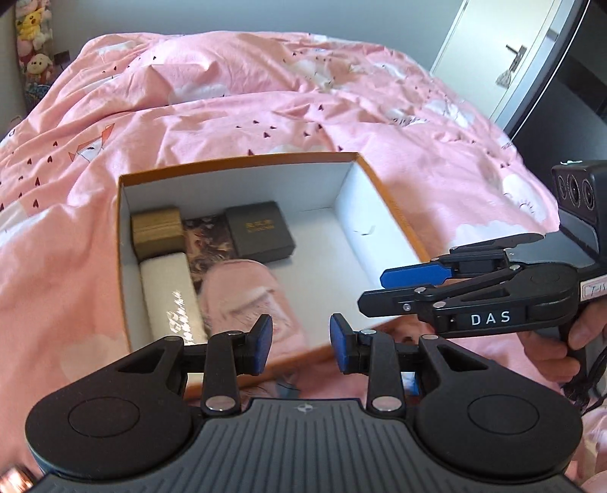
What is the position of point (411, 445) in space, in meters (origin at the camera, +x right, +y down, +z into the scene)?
(0.021, 0.038, 0.044)

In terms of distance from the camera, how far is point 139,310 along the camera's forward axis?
0.227 metres

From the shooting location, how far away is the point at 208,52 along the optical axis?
1.579 feet

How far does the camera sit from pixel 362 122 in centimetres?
49.2

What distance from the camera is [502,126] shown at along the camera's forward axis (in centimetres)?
162.6

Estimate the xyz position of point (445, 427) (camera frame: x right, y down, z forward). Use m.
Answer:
(0.030, 0.037, 0.046)

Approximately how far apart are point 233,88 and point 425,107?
0.624 metres

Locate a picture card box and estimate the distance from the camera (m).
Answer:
(208, 242), 0.323 m

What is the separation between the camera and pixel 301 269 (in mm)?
367

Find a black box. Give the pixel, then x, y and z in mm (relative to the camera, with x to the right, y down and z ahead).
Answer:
[262, 231], at (-52, -26, 341)

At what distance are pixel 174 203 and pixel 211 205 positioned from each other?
0.047 metres

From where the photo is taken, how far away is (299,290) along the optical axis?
350mm

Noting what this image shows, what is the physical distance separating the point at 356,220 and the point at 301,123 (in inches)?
8.63

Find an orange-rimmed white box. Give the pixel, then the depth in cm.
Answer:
(383, 197), 32.9 cm

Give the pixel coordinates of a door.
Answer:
[511, 57]

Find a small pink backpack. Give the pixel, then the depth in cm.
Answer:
(247,296), 26.2 cm

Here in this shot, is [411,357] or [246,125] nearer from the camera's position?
[411,357]

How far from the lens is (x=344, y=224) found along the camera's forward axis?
0.416 meters

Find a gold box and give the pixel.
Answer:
(155, 227)

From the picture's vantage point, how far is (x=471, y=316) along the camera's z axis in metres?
0.130

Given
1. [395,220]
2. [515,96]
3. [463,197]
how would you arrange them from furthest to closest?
1. [515,96]
2. [463,197]
3. [395,220]

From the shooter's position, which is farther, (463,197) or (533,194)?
(533,194)

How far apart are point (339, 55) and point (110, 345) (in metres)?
1.152
